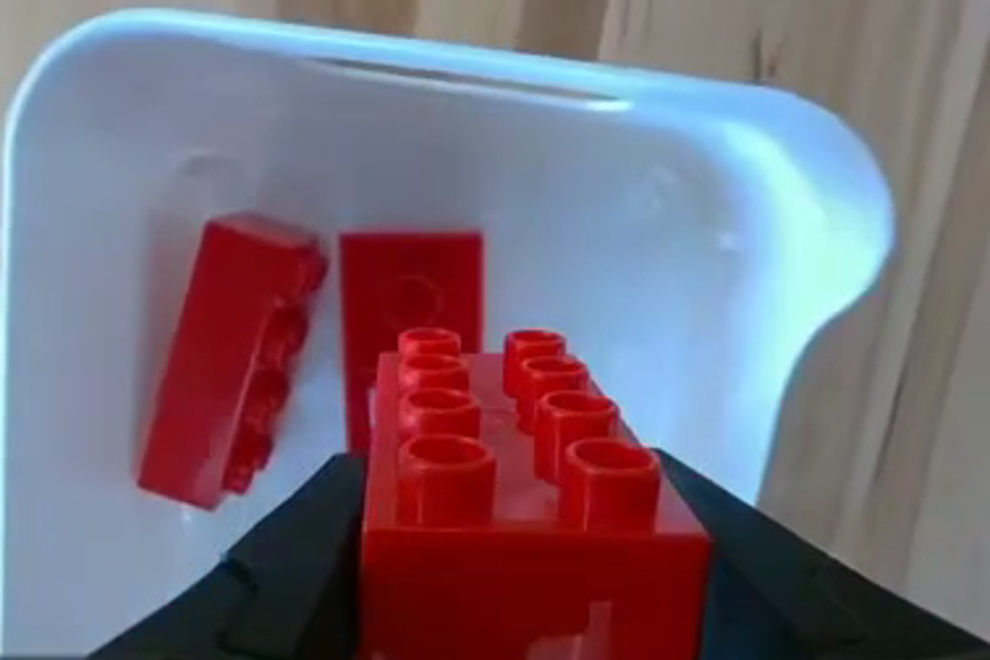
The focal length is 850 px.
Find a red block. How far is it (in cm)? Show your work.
Pixel: (257, 268)
Opposite edges: (172, 343), (290, 378)
Apparent size = √((290 − 172)² + (378 − 343)²) = 123 px
True size ≈ 2.8 cm
Distance = focal length × true size ÷ apparent size = 850 × 2.8 ÷ 123 = 19.3 cm
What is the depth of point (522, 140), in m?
0.204
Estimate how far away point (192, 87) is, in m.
0.210
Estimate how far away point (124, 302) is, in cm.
18.5
